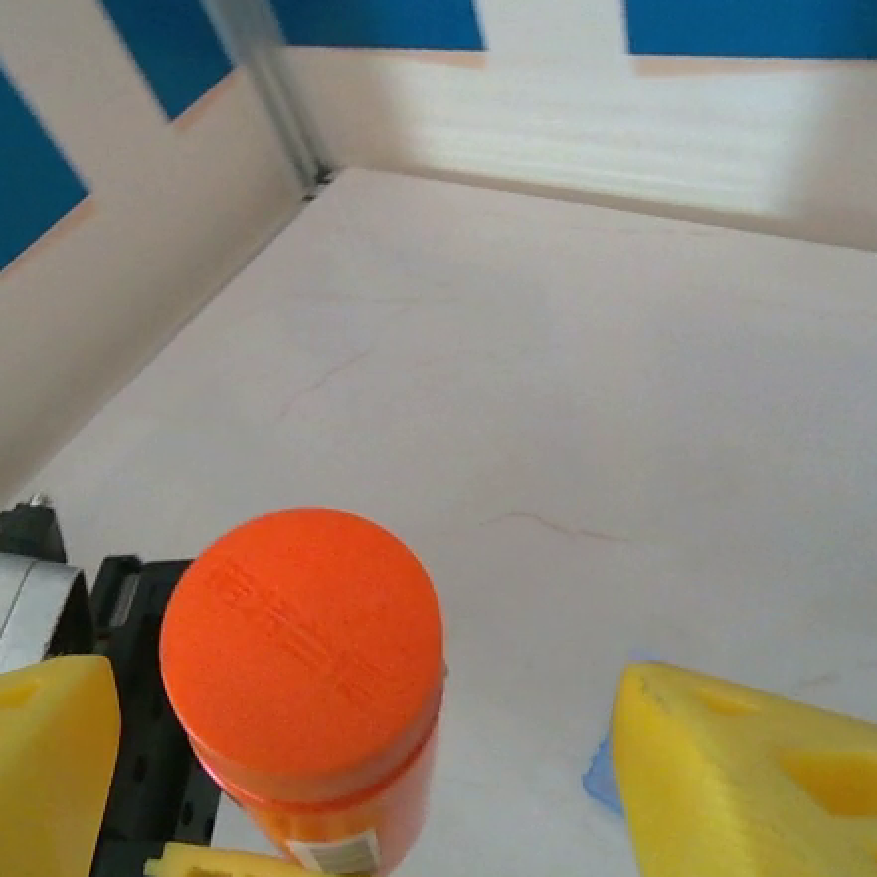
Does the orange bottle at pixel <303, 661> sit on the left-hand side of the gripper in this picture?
yes
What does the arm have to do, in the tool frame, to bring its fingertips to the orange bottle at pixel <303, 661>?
left by 0.010 m, down by 0.024 m, forward by 0.031 m
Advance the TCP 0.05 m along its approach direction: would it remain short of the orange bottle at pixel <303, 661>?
no
